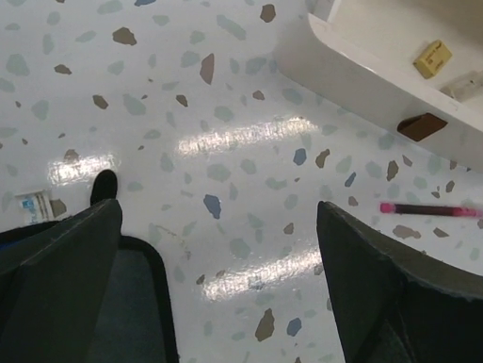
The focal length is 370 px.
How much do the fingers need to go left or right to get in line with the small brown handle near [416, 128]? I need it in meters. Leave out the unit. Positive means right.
+0.161
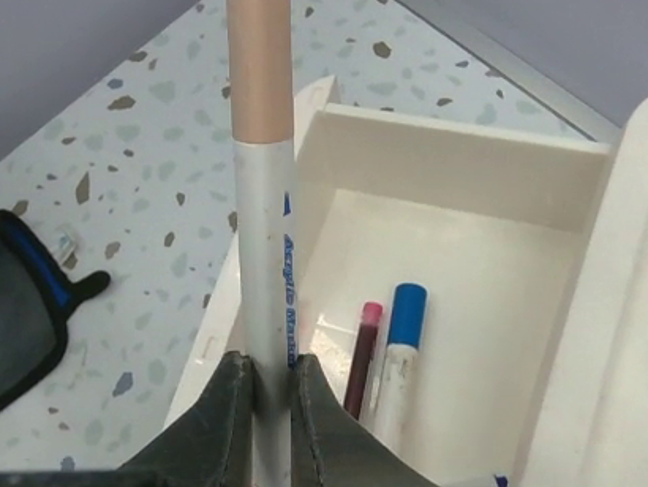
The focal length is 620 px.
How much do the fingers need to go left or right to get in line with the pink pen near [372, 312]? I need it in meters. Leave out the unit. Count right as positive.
+0.046
